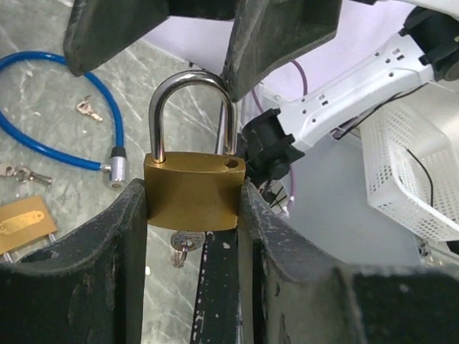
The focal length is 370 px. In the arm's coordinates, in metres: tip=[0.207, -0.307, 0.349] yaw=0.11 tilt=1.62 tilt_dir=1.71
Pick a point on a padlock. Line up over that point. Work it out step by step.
Padlock: pixel (192, 180)
Where the gripper would land: (198, 187)
Gap right in the image ≈ -0.009 m
Gap up in the image ≈ -0.009 m
Image right, in the arm's axes = (cos(yaw), sin(yaw)) = (cos(0.11), sin(0.11)) = (0.994, 0.110)
Image up, in the arm's axes = (-sin(yaw), cos(yaw)) = (-0.110, 0.994)
Move = gap right × image right + gap up × image up = -0.009 × (0.994, 0.110) + (-0.009) × (-0.110, 0.994) = (-0.008, -0.010) m
New position = tip + move = (0.207, -0.307) + (-0.008, -0.010) = (0.199, -0.317) m
Length of the move = √((-0.008)² + (-0.010)²) = 0.013 m
Already lined up (within 0.02 m)? 0.013 < 0.02, so yes
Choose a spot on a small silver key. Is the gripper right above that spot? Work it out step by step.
Small silver key: pixel (26, 175)
Where the gripper would land: (198, 187)
Gap right in the image ≈ -0.093 m
Gap up in the image ≈ 0.188 m
Image right, in the arm's axes = (cos(yaw), sin(yaw)) = (cos(0.11), sin(0.11)) = (0.994, 0.110)
Image up, in the arm's axes = (-sin(yaw), cos(yaw)) = (-0.110, 0.994)
Move = gap right × image right + gap up × image up = -0.093 × (0.994, 0.110) + 0.188 × (-0.110, 0.994) = (-0.113, 0.177) m
New position = tip + move = (0.207, -0.307) + (-0.113, 0.177) = (0.094, -0.130) m
Length of the move = √((-0.113)² + 0.177²) = 0.210 m
Lined up (within 0.02 m)? 0.210 ≥ 0.02, so no
